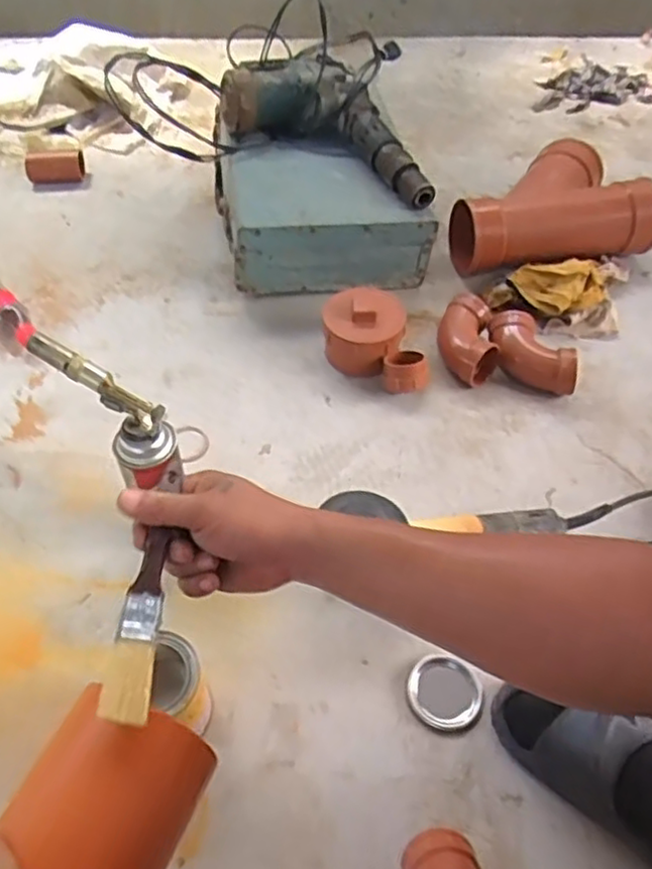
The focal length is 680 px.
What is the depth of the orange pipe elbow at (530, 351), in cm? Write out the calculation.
Edge pixels: (488, 323), (575, 390)
Real size parallel to the image plane ≈ 15.1 cm
Size in pixels = √((575 − 488)² + (390 − 323)²) = 110 px
Depth = focal length × real size / size in pixels = 680 × 15.1 / 110 = 93.3 cm
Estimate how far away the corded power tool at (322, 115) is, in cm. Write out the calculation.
Edge pixels: (219, 108), (436, 191)
Real size parallel to the image plane ≈ 37.4 cm
Size in pixels = √((436 − 219)² + (191 − 108)²) = 232 px
Depth = focal length × real size / size in pixels = 680 × 37.4 / 232 = 109.6 cm
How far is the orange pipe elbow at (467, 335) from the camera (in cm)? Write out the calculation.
Edge pixels: (460, 295), (475, 387)
Real size parallel to the image plane ≈ 13.2 cm
Size in pixels = √((475 − 460)² + (387 − 295)²) = 93 px
Depth = focal length × real size / size in pixels = 680 × 13.2 / 93 = 96.5 cm
